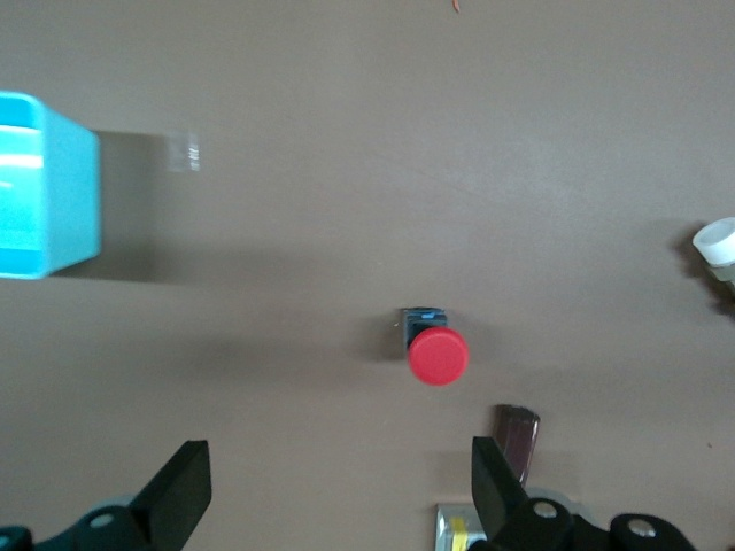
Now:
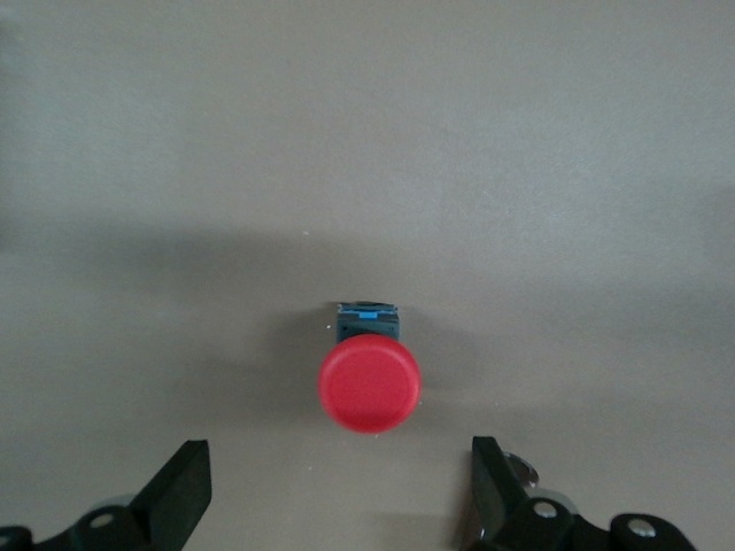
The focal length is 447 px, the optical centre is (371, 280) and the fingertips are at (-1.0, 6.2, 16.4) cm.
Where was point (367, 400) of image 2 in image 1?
[438, 367]
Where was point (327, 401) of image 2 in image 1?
[415, 368]
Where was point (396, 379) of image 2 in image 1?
[455, 354]
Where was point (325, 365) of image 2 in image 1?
[411, 348]
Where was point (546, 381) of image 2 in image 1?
[545, 354]
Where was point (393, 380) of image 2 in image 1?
[453, 355]
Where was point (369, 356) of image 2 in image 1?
[438, 340]
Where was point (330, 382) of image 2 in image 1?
[416, 359]
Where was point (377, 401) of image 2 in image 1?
[444, 368]
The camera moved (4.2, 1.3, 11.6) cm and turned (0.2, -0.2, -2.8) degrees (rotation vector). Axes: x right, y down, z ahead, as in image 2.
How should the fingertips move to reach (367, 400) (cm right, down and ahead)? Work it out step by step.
Match in image 1: (438, 367)
Lens distortion: small
Without the rotation = (438, 367) rotated by (-0.2, 0.2, 2.8) degrees = (435, 372)
Parallax in x = 435 - 367 = 68 px
Pixels from centre = 435 - 371 = 64 px
Depth = (focal length * move right - pixels from centre * move ahead) / parallax = (447 * 4.2 - 64 * 11.6) / 68 = (1877.4 - 742.4) / 68 = 1135 / 68 = 16.7 cm
Right of the camera = (x - centre x) * depth / focal length = (367 - 371) * 16.7 / 447 = -0.1 cm
Down from the camera = (y - centre y) * depth / focal length = (400 - 280) * 16.7 / 447 = 4.5 cm
Offset = (right, down, depth) - fingertips = (-0.1, 4.5, 16.7) - (-1.0, 6.2, 16.4) = (0.9, -1.7, 0.3) cm
Would closing now pinch that exact spot? maybe
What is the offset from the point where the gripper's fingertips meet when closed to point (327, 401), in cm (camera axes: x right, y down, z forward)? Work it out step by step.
Match in image 1: (415, 368)
Lens distortion: small
Without the rotation = (415, 368) rotated by (-0.2, 0.2, 2.8) degrees = (412, 372)
Parallax in x = 412 - 327 = 85 px
Pixels from centre = 412 - 371 = 41 px
Depth = (focal length * move right - pixels from centre * move ahead) / parallax = (447 * 4.2 - 41 * 11.6) / 85 = (1877.4 - 475.6) / 85 = 1401.8 / 85 = 16.5 cm
Right of the camera = (x - centre x) * depth / focal length = (327 - 371) * 16.5 / 447 = -1.6 cm
Down from the camera = (y - centre y) * depth / focal length = (401 - 280) * 16.5 / 447 = 4.5 cm
Offset = (right, down, depth) - fingertips = (-1.6, 4.5, 16.5) - (-1.0, 6.2, 16.4) = (-0.6, -1.7, 0.1) cm
Would closing now pinch that exact spot? maybe
